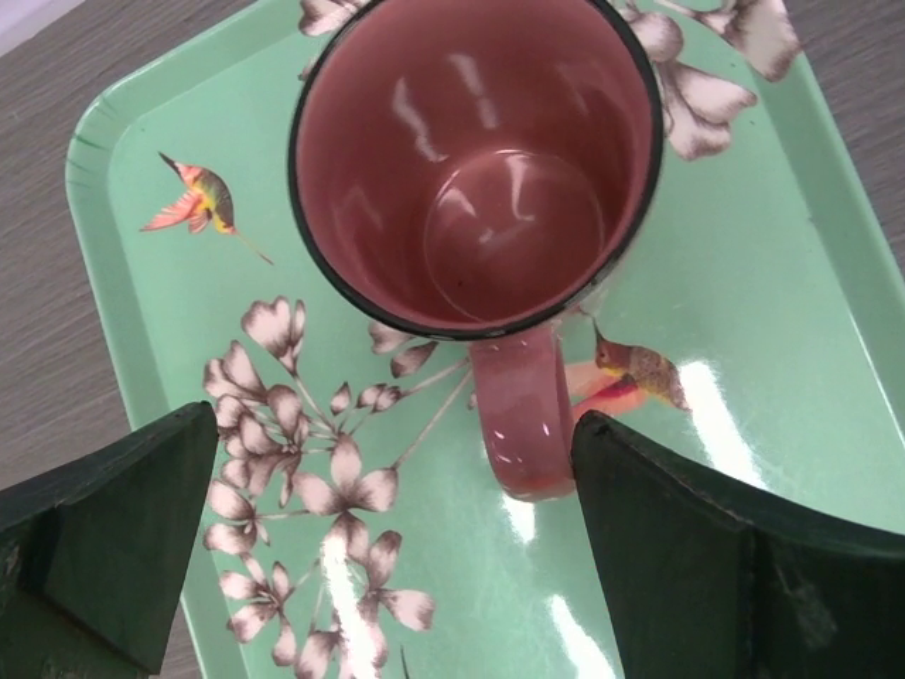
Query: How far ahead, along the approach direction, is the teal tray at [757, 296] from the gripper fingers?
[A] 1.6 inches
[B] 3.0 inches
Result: B
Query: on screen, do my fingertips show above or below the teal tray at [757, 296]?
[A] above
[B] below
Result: B
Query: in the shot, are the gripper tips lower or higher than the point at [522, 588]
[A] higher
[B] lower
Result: A
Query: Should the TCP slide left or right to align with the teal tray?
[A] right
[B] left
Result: A
